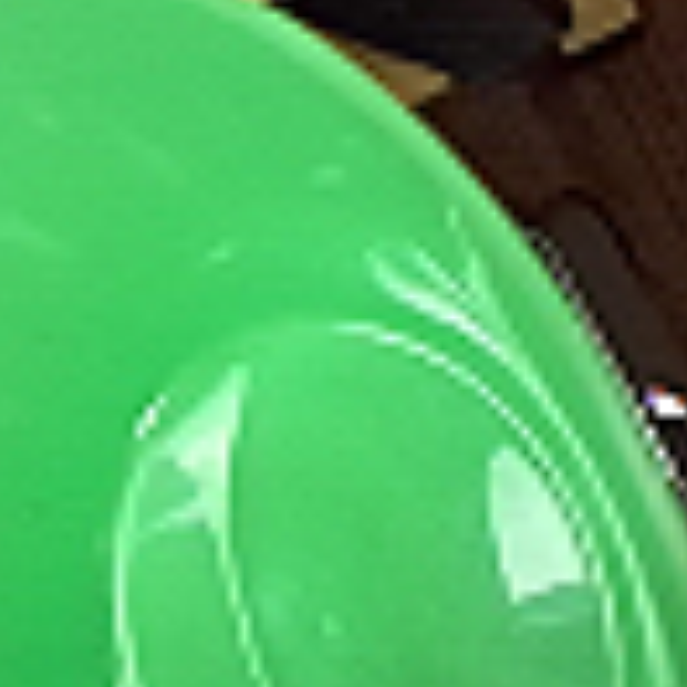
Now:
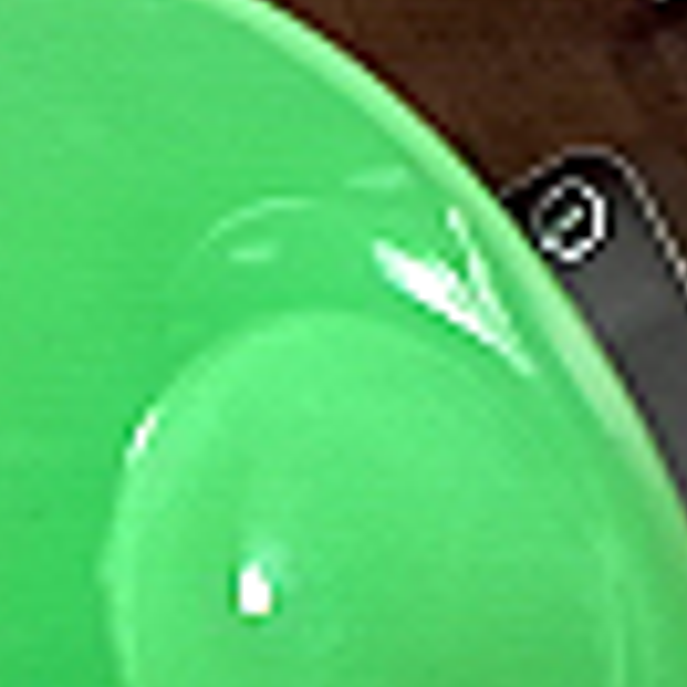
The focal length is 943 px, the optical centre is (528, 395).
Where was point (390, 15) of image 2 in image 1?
hidden
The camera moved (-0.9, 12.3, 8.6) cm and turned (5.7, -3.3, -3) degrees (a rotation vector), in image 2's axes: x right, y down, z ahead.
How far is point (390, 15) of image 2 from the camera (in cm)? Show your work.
Same point in image 1: hidden, so can't triangulate
Depth ~ 104.3 cm
